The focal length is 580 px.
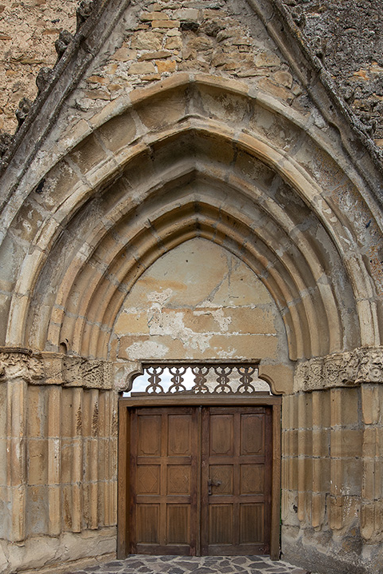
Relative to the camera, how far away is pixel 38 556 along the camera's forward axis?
511 cm

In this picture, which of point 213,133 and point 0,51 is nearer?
point 213,133

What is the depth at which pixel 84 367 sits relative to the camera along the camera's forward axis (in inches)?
223

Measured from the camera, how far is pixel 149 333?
19.9 feet

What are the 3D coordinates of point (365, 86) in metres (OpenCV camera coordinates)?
(1.89, -2.19, 6.30)

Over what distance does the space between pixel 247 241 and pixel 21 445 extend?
2.92 meters

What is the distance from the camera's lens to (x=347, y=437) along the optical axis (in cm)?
519

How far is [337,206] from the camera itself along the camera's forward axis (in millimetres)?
5218

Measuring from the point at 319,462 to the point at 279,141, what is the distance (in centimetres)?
298

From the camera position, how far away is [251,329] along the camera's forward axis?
6.02 m

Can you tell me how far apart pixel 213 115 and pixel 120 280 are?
1.89m

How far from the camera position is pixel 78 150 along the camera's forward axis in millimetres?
5344

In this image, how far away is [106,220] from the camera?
5.67 metres

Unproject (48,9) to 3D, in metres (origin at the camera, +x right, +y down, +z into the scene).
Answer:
(-1.68, -3.26, 6.71)

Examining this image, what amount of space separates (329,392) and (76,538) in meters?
2.67

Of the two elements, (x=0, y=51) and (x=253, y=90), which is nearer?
(x=253, y=90)

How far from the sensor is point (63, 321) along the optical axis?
557 cm

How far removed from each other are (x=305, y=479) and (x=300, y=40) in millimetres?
4009

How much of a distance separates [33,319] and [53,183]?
1.27m

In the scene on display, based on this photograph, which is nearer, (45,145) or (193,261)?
(45,145)

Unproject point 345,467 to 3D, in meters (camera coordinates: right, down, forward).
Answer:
(1.34, 1.57, 5.18)
